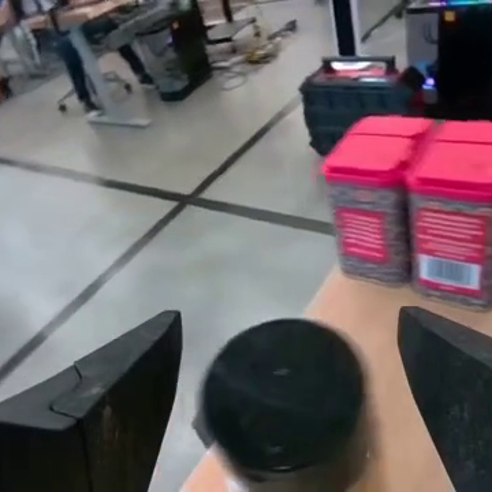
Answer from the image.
If someone looks at a mirrored copy of this photo, which side, left or right, should they search for the red boxes at (454, 205)?

left

If you swept your gaze across the photo from one side edge to the other, which edge, right or left, should you start from to reach the red boxes at (454, 205) as late as possible?

left

